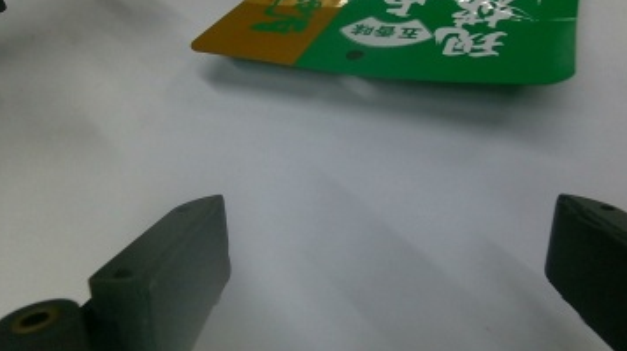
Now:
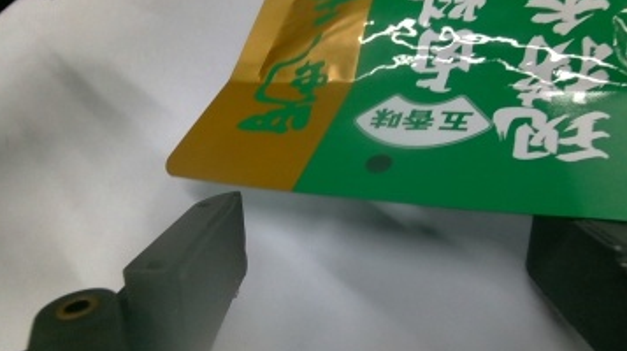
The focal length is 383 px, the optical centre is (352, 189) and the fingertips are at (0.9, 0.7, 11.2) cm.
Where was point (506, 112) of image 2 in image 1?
[443, 29]
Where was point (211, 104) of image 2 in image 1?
[228, 14]
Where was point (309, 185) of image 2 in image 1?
[305, 64]
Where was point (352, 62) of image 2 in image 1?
out of view
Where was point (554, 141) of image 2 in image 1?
[469, 46]
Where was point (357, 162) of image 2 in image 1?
[340, 53]
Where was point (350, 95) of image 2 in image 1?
[338, 15]
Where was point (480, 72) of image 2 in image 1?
[431, 6]
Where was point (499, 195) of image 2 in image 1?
[432, 70]
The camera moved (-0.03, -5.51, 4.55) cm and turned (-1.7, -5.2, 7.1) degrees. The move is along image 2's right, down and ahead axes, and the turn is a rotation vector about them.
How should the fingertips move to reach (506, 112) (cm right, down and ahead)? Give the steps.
Match in image 1: (443, 29)
Lens distortion: small
Without the rotation = (443, 29) rotated by (1.7, 5.2, -7.1) degrees = (460, -1)
Parallax in y = -1 - 112 = -113 px
Pixels from centre = -1 - 189 = -190 px
Depth = (focal length · move down - pixels from centre · move ahead) / parallax = (383 · (-5.51) - (-190) · 4.55) / (-113) = (-2110.33 - (-864.5)) / (-113) = -1245.83 / (-113) = 11.0 cm
Right of the camera = (x - centre x) · depth / focal length = (506 - 352) · 11.0 / 383 = 4.4 cm
Down from the camera = (y - centre y) · depth / focal length = (112 - 189) · 11.0 / 383 = -2.2 cm
Offset = (right, down, depth) - fingertips = (4.4, -2.2, 11.0) - (0.9, 0.7, 11.2) = (3.5, -2.9, -0.2) cm
Between the fingers? no
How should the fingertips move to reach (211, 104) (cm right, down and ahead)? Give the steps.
Match in image 1: (228, 14)
Lens distortion: small
Without the rotation = (228, 14) rotated by (1.7, 5.2, -7.1) degrees = (243, 20)
Parallax in y = 20 - 104 = -84 px
Pixels from centre = 20 - 189 = -169 px
Depth = (focal length · move down - pixels from centre · move ahead) / parallax = (383 · (-5.51) - (-169) · 4.55) / (-84) = (-2110.33 - (-768.95)) / (-84) = -1341.38 / (-84) = 16.0 cm
Right of the camera = (x - centre x) · depth / focal length = (211 - 352) · 16.0 / 383 = -5.9 cm
Down from the camera = (y - centre y) · depth / focal length = (104 - 189) · 16.0 / 383 = -3.6 cm
Offset = (right, down, depth) - fingertips = (-5.9, -3.6, 16.0) - (0.9, 0.7, 11.2) = (-6.8, -4.3, 4.8) cm
Between the fingers? no
